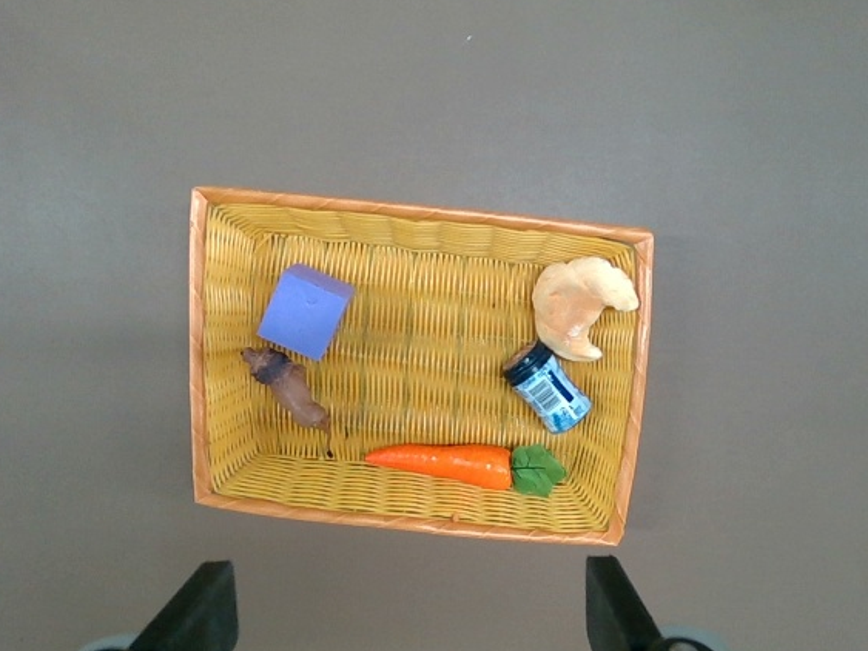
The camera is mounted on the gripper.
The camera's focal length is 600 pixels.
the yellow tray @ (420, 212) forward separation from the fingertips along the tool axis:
35.1 cm
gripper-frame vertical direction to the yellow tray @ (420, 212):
up
